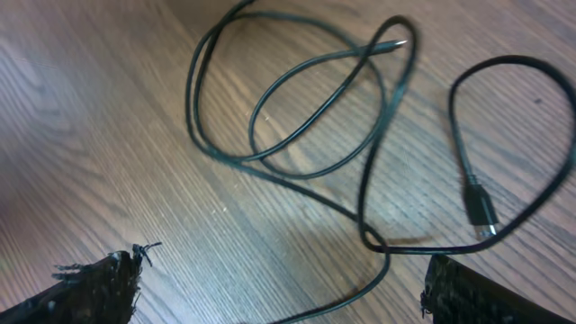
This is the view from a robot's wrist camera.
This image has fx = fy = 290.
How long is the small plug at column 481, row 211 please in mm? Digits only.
47
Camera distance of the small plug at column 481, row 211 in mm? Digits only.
210
